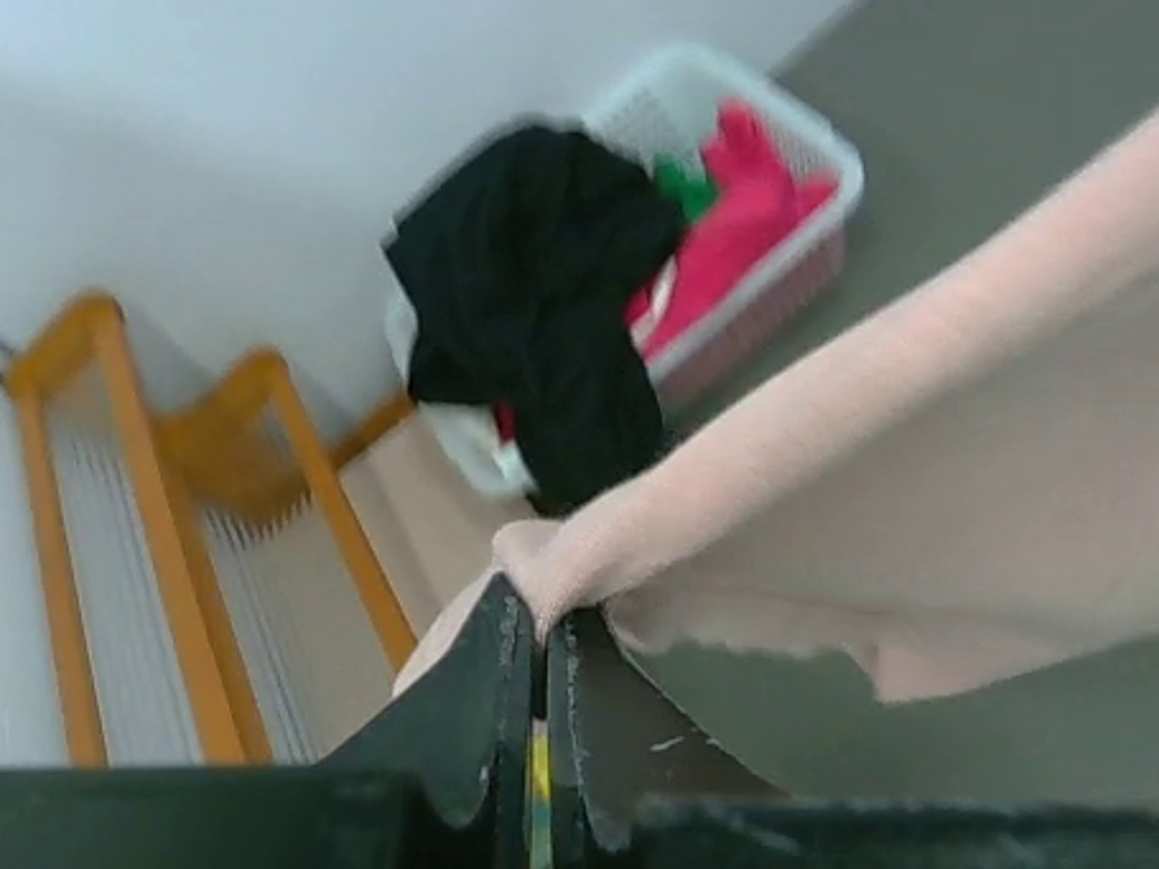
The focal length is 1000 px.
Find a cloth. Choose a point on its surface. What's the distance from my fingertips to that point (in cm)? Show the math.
Where the fingertips would meet: at (541, 599), depth ≈ 14.9 cm
Cloth: at (526, 253), depth ≈ 64.8 cm
Forward = object depth − fingertip depth = 64.8 − 14.9 = 49.9 cm
Right of the fingertips ≈ -0.7 cm
Down from the fingertips ≈ -16.0 cm
Distance = √(forward² + right² + down²) = √(49.9² + (-0.7)² + (-16.0)²) = 52.4 cm
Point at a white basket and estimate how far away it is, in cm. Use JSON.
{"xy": [661, 110], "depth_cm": 82.3}
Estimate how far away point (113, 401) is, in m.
0.65
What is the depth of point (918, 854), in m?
0.03
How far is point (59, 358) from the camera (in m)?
0.73
